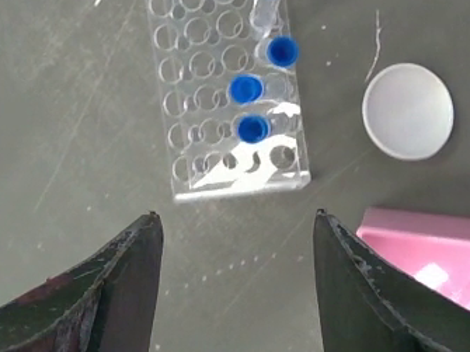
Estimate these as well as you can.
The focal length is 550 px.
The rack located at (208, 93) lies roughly 167 millimetres from the fingertips.
